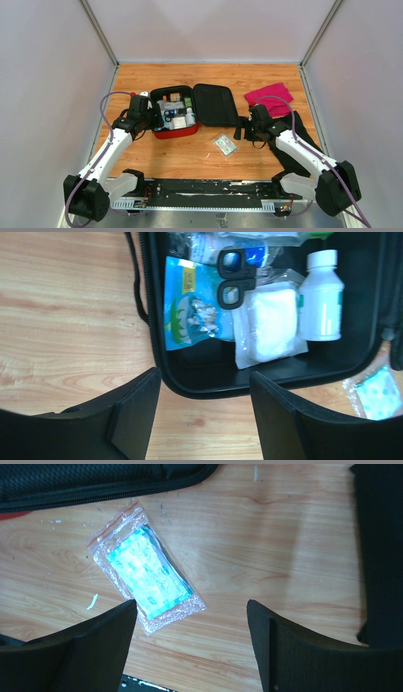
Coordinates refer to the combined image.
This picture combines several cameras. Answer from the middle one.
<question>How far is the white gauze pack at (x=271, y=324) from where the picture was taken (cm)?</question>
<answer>23.0 cm</answer>
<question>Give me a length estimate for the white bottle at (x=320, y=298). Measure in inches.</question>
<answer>3.9 in</answer>
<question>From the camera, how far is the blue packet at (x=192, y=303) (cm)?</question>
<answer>21.2 cm</answer>
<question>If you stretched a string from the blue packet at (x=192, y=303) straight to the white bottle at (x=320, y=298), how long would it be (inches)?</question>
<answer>5.6 in</answer>
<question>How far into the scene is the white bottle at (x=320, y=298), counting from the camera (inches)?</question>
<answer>8.9 in</answer>
